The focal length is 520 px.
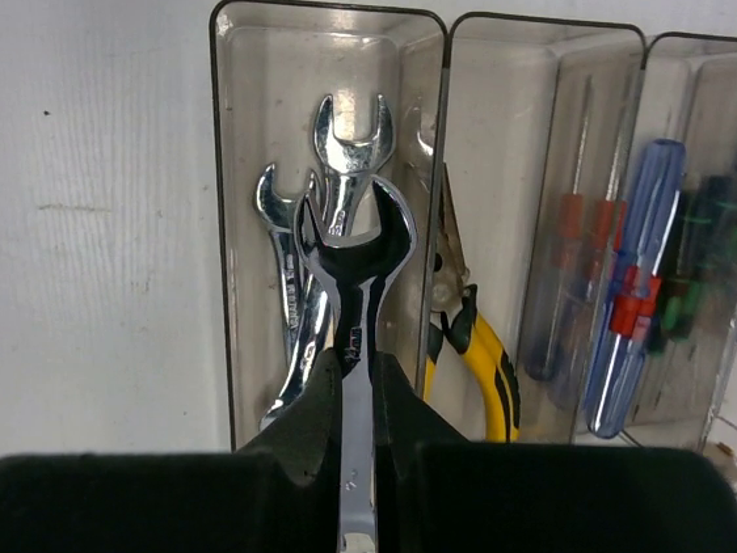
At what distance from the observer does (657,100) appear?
261 millimetres

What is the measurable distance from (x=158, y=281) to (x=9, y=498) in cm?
21.8

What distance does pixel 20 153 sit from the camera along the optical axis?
20.8 cm

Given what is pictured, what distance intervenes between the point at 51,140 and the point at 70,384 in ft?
0.373

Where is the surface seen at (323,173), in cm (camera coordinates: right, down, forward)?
(-2.1, -4.7, 23.6)

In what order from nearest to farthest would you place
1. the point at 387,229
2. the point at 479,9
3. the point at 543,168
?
the point at 387,229, the point at 479,9, the point at 543,168

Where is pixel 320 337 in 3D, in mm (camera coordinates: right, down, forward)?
(-24, 30, 254)

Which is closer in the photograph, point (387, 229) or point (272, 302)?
point (387, 229)

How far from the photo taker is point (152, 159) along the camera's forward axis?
0.219 metres

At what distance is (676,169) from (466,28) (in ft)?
0.423

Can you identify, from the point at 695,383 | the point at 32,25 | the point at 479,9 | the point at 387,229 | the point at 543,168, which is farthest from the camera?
the point at 695,383

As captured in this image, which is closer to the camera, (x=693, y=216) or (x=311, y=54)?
(x=311, y=54)

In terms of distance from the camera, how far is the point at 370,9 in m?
0.200

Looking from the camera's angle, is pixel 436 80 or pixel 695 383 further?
pixel 695 383

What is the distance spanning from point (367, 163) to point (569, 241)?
4.30 inches

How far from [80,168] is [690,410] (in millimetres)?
332

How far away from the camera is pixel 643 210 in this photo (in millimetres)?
264

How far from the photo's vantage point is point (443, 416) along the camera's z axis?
0.294 m

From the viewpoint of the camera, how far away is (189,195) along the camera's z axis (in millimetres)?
227

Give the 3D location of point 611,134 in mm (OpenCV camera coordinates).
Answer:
(112, -66, 238)

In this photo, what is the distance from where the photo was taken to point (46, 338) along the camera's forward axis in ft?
0.767

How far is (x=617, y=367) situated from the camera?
29.2cm

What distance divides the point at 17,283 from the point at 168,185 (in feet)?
0.262
